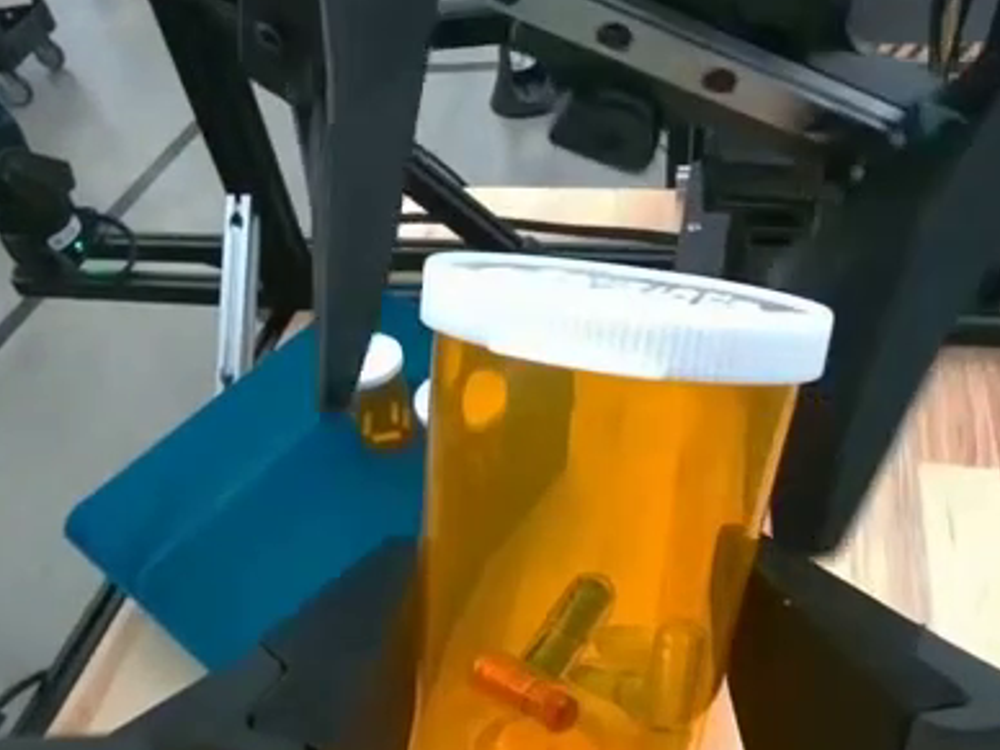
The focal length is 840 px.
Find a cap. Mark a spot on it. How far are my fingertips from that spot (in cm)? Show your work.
Where the fingertips would meet: pixel (553, 565), depth ≈ 10.9 cm
Cap: pixel (576, 315), depth ≈ 7.9 cm
Forward = object depth − fingertip depth = 7.9 − 10.9 = -3.0 cm
Right of the fingertips ≈ -0.1 cm
Down from the fingertips ≈ -2.9 cm
Total distance = √(forward² + right² + down²) = √((-3.0)² + (-0.1)² + (-2.9)²) = 4.2 cm
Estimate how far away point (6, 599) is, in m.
1.622
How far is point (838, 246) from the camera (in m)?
0.153
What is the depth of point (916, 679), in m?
0.066
